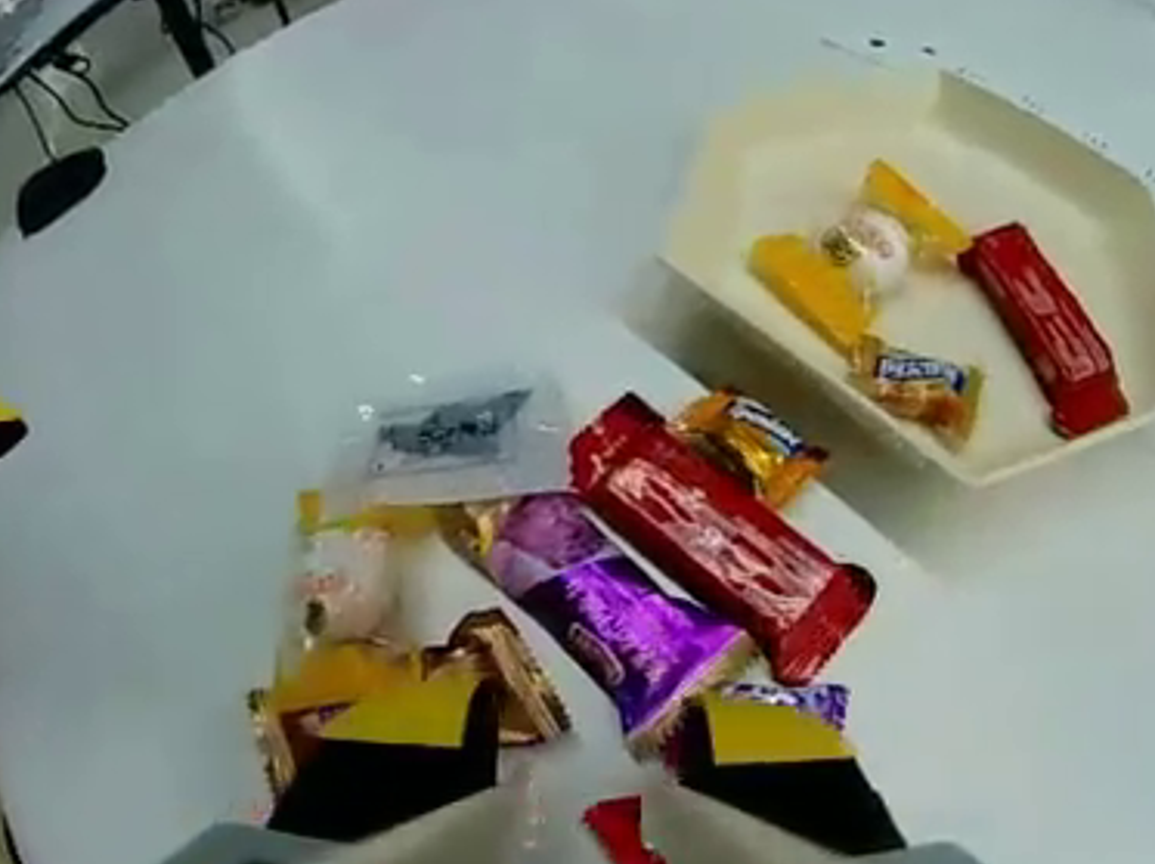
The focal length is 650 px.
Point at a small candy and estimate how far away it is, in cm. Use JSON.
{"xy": [732, 428], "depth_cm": 18.2}
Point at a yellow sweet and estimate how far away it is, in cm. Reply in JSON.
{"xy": [784, 264], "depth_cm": 20.8}
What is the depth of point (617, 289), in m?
0.233
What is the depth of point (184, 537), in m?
0.199
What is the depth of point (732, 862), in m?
0.064
